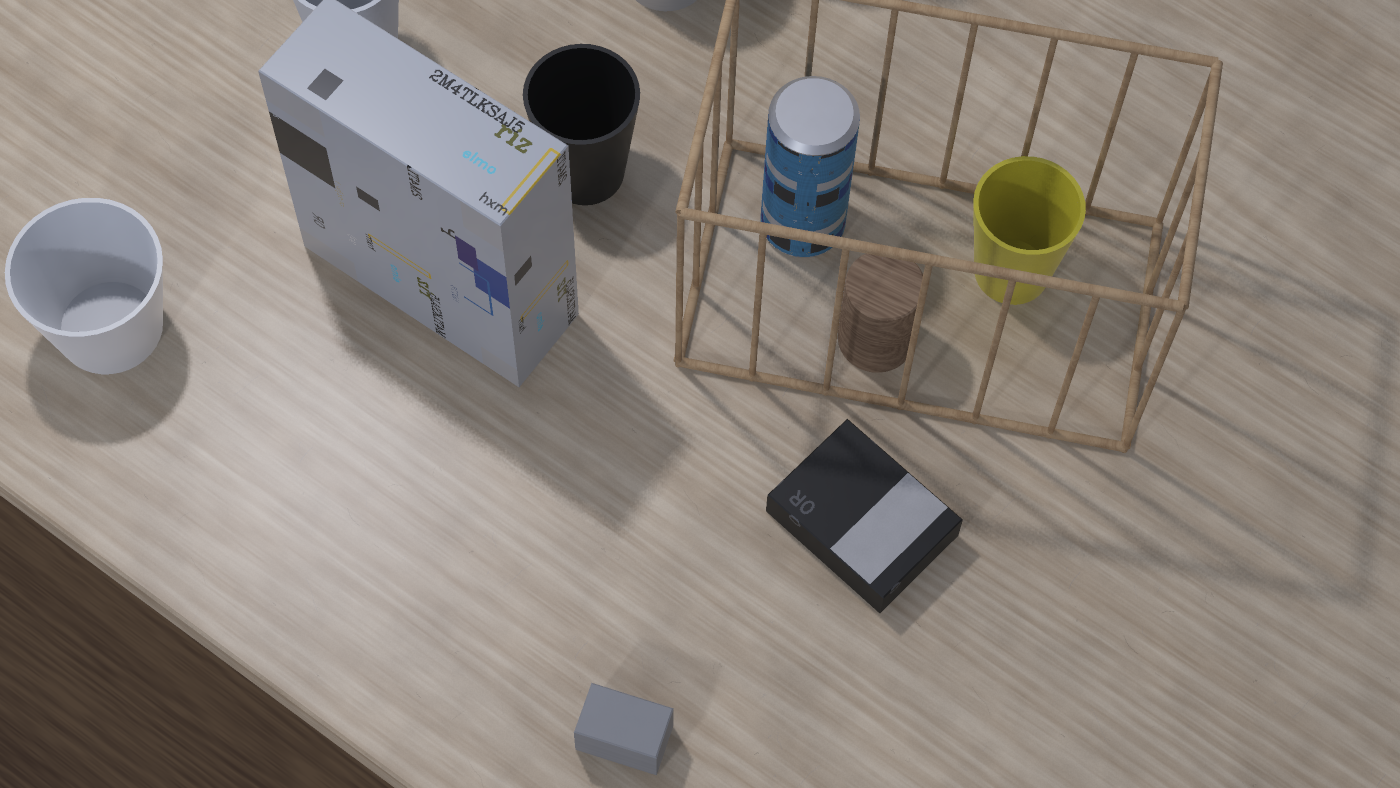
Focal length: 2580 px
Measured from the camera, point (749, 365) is 5 feet away.
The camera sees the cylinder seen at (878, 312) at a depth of 5 feet.
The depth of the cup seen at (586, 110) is 5 feet.
